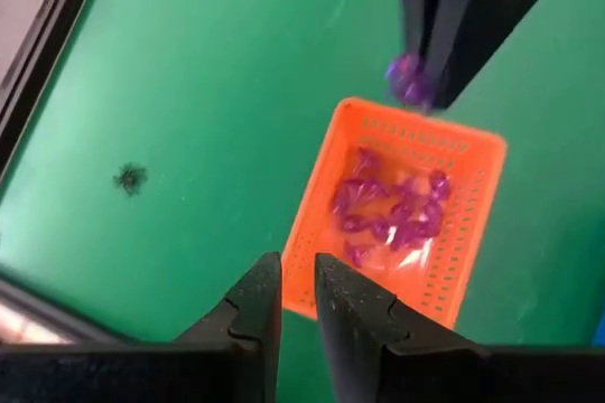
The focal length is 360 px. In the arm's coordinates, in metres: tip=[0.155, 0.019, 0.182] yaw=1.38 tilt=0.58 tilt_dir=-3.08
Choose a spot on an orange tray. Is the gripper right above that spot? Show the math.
Orange tray: at (427, 143)
Going straight down, the gripper lands at: (317, 277)
Offset right in the picture ≈ 0.083 m
Offset up in the picture ≈ 0.093 m
Picture right, in the arm's axes = (cos(yaw), sin(yaw)) = (cos(1.38), sin(1.38)) = (0.190, 0.982)
Picture up, in the arm's axes = (-sin(yaw), cos(yaw)) = (-0.982, 0.190)
Move = offset right × picture right + offset up × picture up = 0.083 × (0.190, 0.982) + 0.093 × (-0.982, 0.190) = (-0.076, 0.099) m
New position = tip + move = (0.155, 0.019) + (-0.076, 0.099) = (0.079, 0.118) m
Length of the move = √((-0.076)² + 0.099²) = 0.125 m
Lined up (within 0.02 m)? 0.125 ≥ 0.02, so no
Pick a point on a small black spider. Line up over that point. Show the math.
Small black spider: at (131, 178)
Going straight down, the gripper lands at: (317, 277)
Offset right in the picture ≈ -0.170 m
Offset up in the picture ≈ 0.091 m
Picture right, in the arm's axes = (cos(yaw), sin(yaw)) = (cos(1.38), sin(1.38)) = (0.190, 0.982)
Picture up, in the arm's axes = (-sin(yaw), cos(yaw)) = (-0.982, 0.190)
Move = offset right × picture right + offset up × picture up = -0.170 × (0.190, 0.982) + 0.091 × (-0.982, 0.190) = (-0.122, -0.150) m
New position = tip + move = (0.155, 0.019) + (-0.122, -0.150) = (0.033, -0.131) m
Length of the move = √((-0.122)² + (-0.150)²) = 0.193 m
Lined up before moving (within 0.02 m)? 0.193 ≥ 0.02, so no
